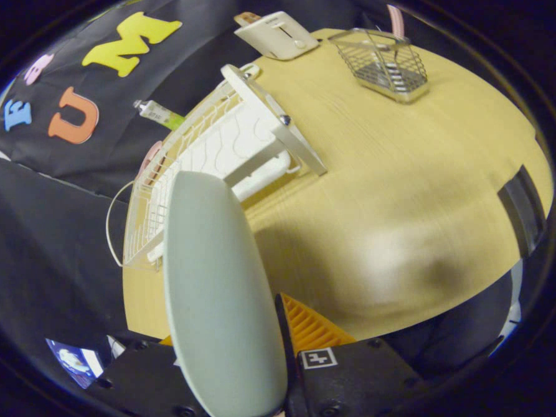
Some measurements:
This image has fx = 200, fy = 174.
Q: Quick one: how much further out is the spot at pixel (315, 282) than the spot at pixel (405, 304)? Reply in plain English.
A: That's about 5.2 centimeters.
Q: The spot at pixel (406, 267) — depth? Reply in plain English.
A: The camera is 12.4 centimeters from the spot at pixel (406, 267).
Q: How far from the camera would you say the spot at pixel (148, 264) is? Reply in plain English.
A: That's 37.5 centimeters.
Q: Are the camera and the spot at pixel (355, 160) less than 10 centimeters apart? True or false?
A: False.
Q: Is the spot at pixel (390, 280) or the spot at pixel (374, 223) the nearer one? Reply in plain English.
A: The closer one is the spot at pixel (390, 280).
